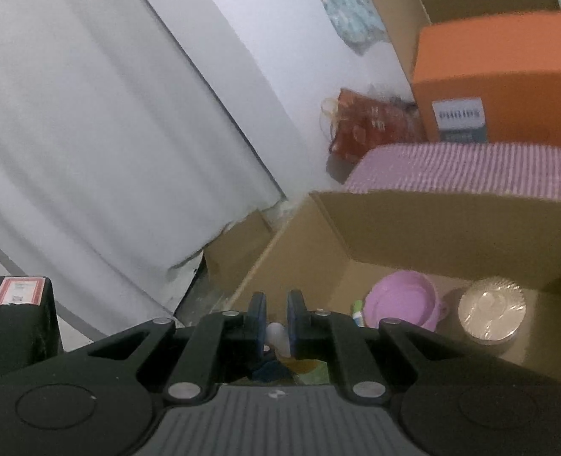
Relative to the camera, is the surface at (151, 144) farther off than the surface at (351, 303)? Return JSON.
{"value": true}
Does the surface at (116, 308) or the surface at (436, 228) sit farther from the camera? Return JSON.
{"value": "surface at (116, 308)"}
Hey, which is nearer the camera, the surface at (429, 60) or the surface at (395, 225)? Return JSON.
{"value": "surface at (395, 225)"}
From the camera, how far is the surface at (538, 184), in centimeters? Return JSON.
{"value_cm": 28}
Calculate the distance from the surface at (538, 184) to the surface at (351, 303). Give it in centimeters. Return JSON.
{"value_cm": 26}
Distance, the surface at (116, 308) to the surface at (395, 225), in centimeters? Return JSON.
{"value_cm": 104}
